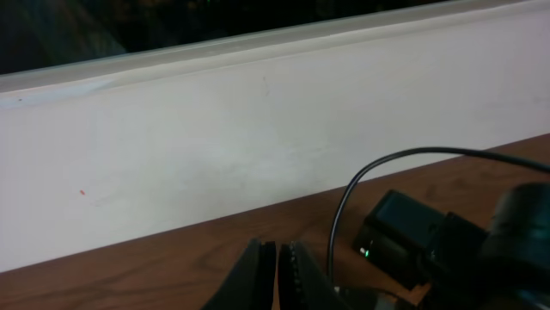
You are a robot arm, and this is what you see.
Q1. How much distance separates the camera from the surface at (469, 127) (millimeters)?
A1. 671 millimeters

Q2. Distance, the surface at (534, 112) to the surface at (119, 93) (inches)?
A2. 36.6 inches

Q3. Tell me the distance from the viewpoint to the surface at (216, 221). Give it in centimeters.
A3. 64.1 centimeters

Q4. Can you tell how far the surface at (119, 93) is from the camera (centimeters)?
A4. 41.0 centimeters

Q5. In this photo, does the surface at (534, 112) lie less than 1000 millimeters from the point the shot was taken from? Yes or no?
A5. Yes

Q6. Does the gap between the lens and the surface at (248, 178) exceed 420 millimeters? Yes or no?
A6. Yes

